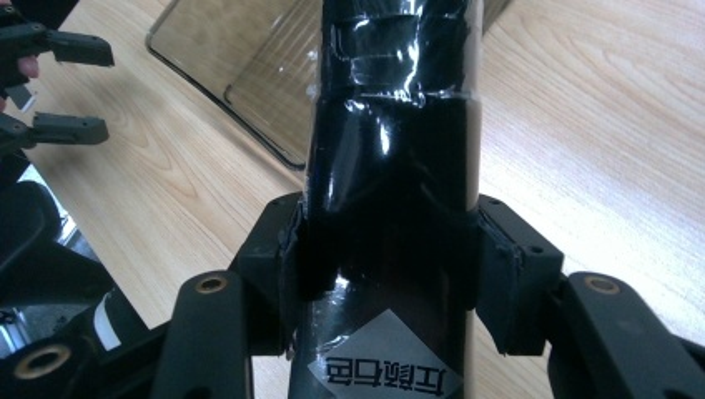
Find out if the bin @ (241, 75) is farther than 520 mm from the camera Nope.
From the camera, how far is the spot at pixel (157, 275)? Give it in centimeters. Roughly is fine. Its depth is about 28 cm.
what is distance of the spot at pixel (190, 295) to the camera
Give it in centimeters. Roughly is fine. Somewhere near 6 cm.
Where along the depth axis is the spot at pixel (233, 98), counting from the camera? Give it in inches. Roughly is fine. The depth is 11 in.
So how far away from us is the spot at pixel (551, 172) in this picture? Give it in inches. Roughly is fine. That's 8 in.
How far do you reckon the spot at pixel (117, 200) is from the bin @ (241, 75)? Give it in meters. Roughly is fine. That's roughly 0.15 m.
